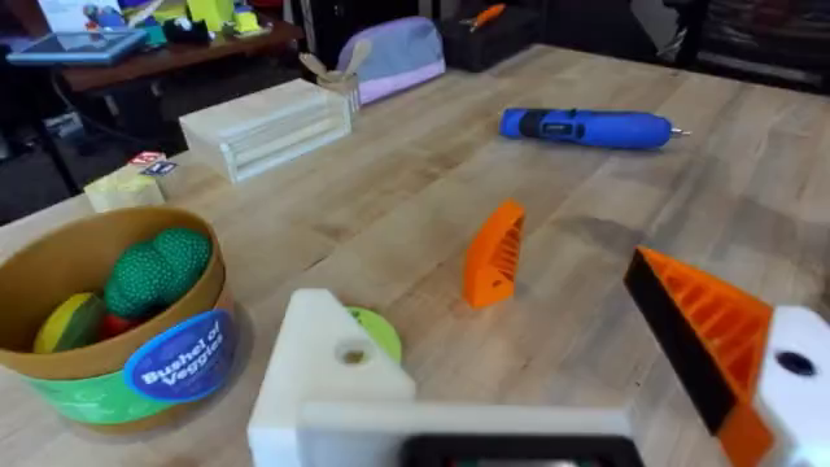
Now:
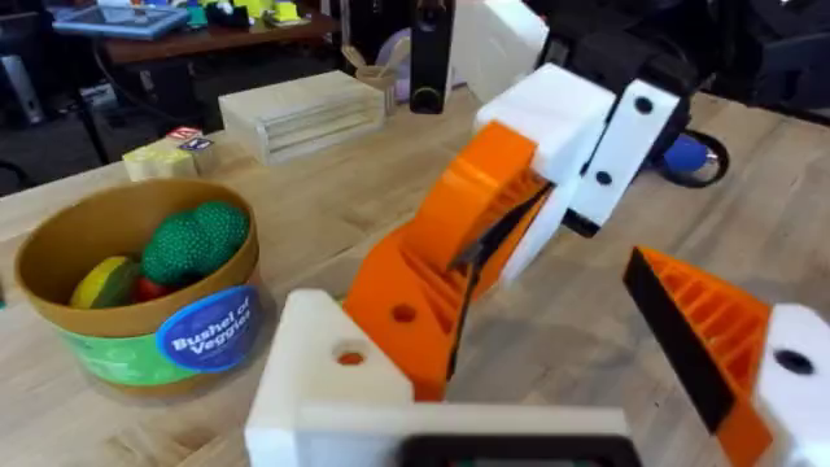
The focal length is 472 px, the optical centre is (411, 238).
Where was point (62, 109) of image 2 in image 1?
[29, 142]
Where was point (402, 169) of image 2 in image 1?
[372, 173]
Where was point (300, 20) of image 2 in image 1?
[261, 29]
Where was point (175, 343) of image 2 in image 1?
[145, 377]
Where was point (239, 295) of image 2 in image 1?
[208, 320]
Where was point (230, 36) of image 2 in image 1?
[190, 53]
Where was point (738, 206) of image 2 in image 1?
[706, 178]
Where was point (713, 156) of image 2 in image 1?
[678, 130]
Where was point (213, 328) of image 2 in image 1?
[184, 358]
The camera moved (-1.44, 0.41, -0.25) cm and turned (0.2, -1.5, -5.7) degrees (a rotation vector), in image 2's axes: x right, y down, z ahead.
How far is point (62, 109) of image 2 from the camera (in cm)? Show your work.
Same point in image 1: (29, 142)
Lens distortion: small
Without the rotation = (29, 142) rotated by (-0.2, 1.5, 5.7) degrees = (60, 110)
Parallax in x = 60 − 62 = -2 px, too small to triangulate
Depth by eye ≈ 271.4 cm
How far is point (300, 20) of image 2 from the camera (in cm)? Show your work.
Same point in image 1: (261, 29)
Lens distortion: small
Without the rotation = (261, 29) rotated by (-0.2, 1.5, 5.7) degrees = (296, 19)
Parallax in x = 296 − 300 = -4 px, too small to triangulate
Depth by eye ≈ 157.8 cm
